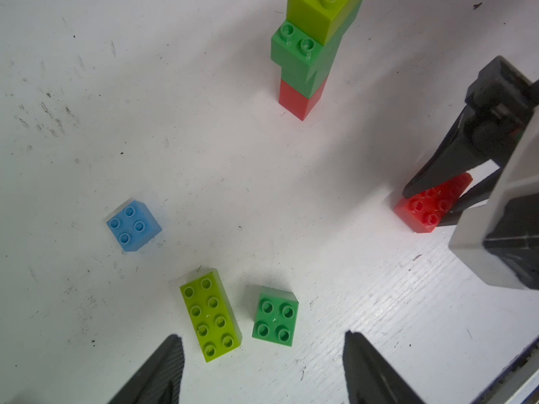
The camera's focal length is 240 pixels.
- Quick one, camera's view: which side of the lime oblong brick at pixel 210,315 is closer to the gripper, left or right?
[a] left
[b] right
- b
- If you pan a magnifier downward starting at the photo's top edge, which of the lime oblong brick at pixel 210,315 or the blue brick at pixel 132,225 does it pass over first?
[a] the lime oblong brick
[b] the blue brick
- b
- If this photo were rotated 180 degrees, which would then sit nearer the bottom edge, the blue brick at pixel 132,225 or the green square brick at pixel 276,318?
[a] the green square brick
[b] the blue brick
- b
- If a divider were set up midway between the blue brick at pixel 132,225 and the green square brick at pixel 276,318, which compartment would the green square brick at pixel 276,318 end up in, from the camera's view: right or left?
[a] right
[b] left
- a
